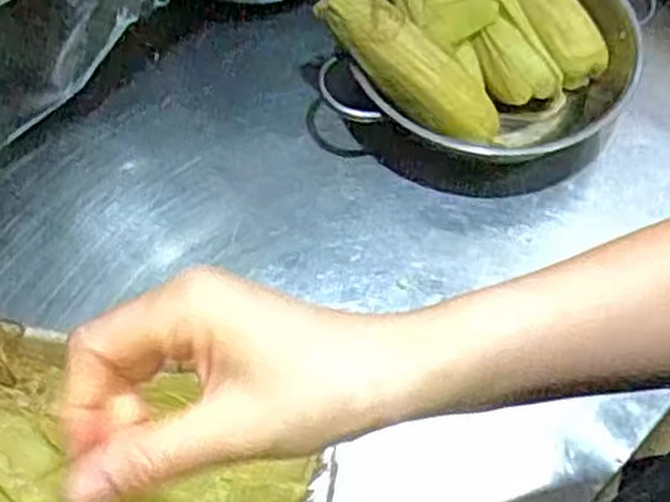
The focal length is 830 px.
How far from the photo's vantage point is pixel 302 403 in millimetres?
279

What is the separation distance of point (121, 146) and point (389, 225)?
262 mm

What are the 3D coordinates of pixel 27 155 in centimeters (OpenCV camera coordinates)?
(-27.9, -8.7, 75.1)

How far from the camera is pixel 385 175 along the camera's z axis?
0.77 meters

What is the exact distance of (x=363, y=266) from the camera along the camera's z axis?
28.53 inches

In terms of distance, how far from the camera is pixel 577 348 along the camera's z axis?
1.040 feet

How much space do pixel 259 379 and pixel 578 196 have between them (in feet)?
1.86

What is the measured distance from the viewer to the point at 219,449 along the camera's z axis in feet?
0.89

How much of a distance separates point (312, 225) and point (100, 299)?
203 mm

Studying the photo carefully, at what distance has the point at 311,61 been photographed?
821 millimetres

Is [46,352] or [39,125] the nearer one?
[46,352]

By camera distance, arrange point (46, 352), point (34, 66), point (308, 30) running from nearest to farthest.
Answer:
point (46, 352), point (34, 66), point (308, 30)

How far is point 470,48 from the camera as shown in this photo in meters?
0.77

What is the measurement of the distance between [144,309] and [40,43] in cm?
52.5

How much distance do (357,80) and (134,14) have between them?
210mm

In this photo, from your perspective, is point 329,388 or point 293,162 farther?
point 293,162

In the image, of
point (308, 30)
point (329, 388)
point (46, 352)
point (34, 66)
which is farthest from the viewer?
point (308, 30)

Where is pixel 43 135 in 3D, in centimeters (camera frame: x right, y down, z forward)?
(-26.6, -10.5, 75.5)

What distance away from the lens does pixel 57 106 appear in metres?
0.75

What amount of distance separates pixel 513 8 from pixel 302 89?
0.21 m

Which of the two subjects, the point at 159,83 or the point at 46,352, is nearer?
the point at 46,352

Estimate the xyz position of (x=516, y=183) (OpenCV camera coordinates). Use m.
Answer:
(0.170, -0.063, 0.779)

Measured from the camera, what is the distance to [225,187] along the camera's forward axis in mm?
757
